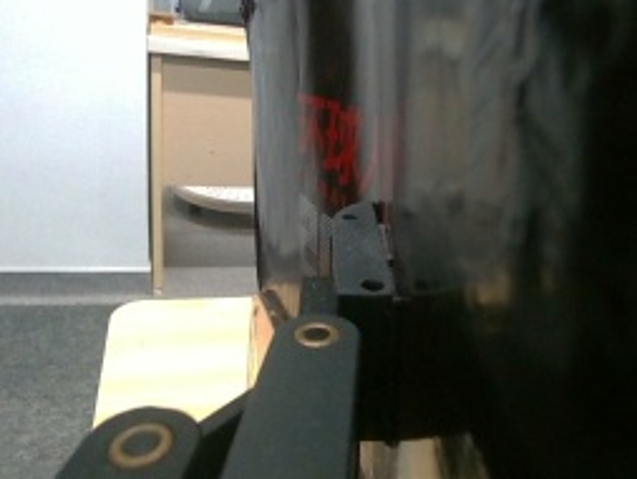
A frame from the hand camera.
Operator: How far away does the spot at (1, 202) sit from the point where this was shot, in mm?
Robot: It's 1438mm away.
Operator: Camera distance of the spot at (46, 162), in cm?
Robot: 141.6cm.
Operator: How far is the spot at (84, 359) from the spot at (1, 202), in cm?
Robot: I'd say 47.3cm.
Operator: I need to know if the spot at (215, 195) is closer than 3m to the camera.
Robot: yes
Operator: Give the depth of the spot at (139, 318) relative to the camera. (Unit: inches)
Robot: It's about 17.5in away.
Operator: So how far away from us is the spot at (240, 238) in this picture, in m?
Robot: It's roughly 1.954m from the lens.
